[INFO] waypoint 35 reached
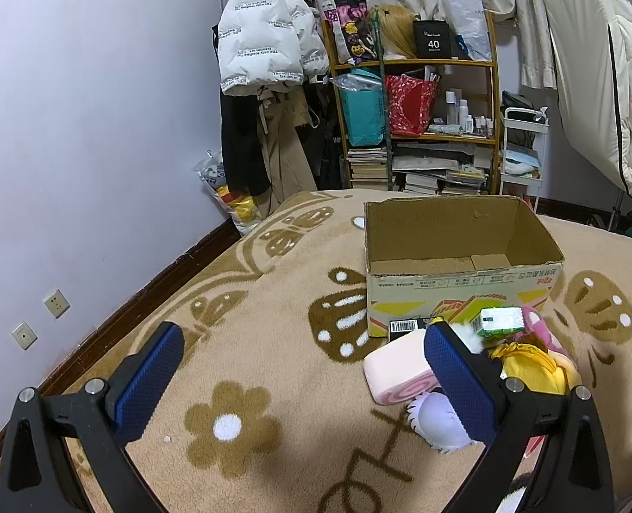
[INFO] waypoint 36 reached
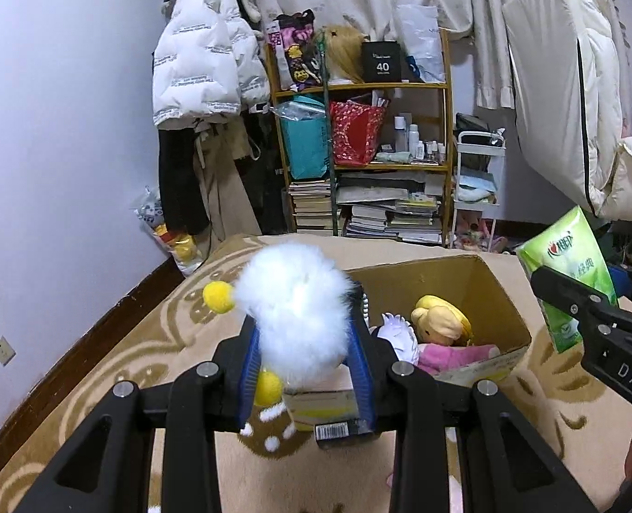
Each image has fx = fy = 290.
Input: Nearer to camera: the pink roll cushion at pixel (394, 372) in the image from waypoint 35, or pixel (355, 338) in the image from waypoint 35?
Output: pink roll cushion at pixel (394, 372) in the image from waypoint 35
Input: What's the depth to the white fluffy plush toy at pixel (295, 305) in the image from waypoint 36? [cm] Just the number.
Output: 10.2
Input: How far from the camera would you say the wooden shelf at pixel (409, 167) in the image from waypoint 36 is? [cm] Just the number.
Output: 103.6
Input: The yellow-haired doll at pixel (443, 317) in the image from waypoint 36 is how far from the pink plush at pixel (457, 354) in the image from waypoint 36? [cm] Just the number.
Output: 4.5
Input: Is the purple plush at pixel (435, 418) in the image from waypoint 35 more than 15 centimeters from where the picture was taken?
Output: yep
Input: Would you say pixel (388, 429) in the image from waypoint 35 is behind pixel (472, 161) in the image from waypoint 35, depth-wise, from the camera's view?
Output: nope
